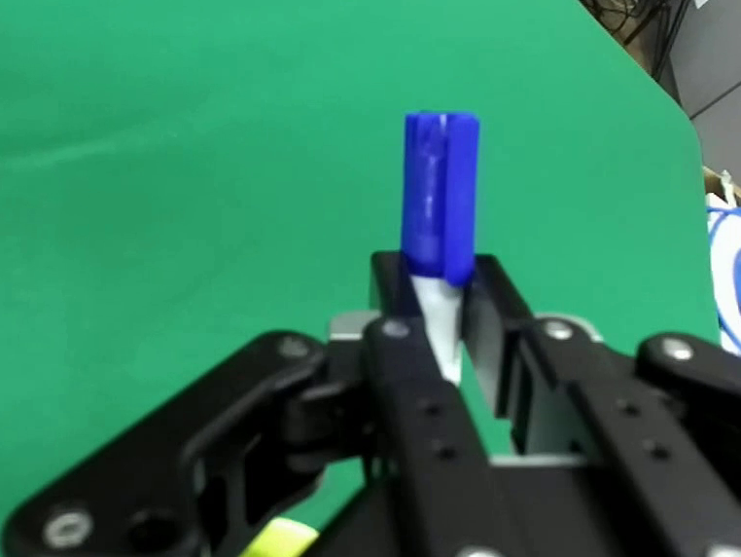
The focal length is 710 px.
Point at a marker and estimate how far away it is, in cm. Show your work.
Pixel: (443, 134)
Edge pixels: (400, 246), (473, 248)
Size in the image = √((473 - 400)² + (248 - 246)²) = 73 px
Actual size ≈ 1.7 cm
Depth = focal length · actual size / size in the image = 710 · 1.7 / 73 = 16.5 cm
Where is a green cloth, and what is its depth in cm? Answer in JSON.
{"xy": [58, 76], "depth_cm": 39.4}
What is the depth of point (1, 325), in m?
0.312
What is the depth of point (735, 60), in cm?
227.3
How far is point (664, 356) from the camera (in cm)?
11.8
